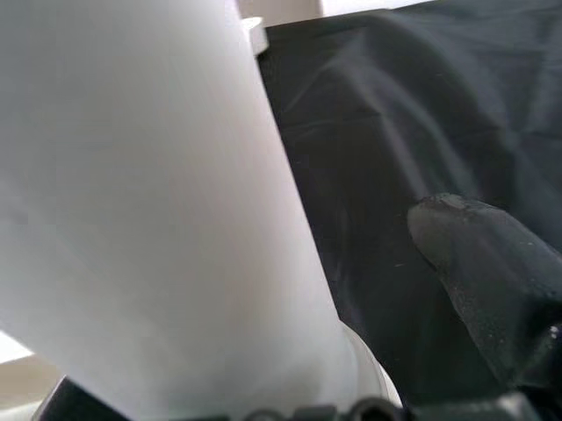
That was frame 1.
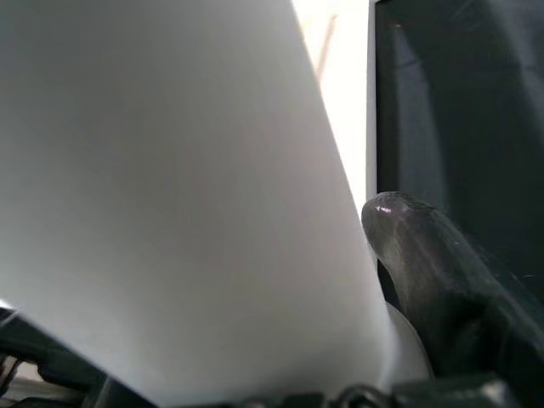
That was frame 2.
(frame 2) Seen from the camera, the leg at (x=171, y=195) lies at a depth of 0.05 m.
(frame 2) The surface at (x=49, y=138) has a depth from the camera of 0.04 m.
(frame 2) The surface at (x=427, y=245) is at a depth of 0.07 m.
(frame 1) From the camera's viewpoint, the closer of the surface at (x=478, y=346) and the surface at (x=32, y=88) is the surface at (x=32, y=88).
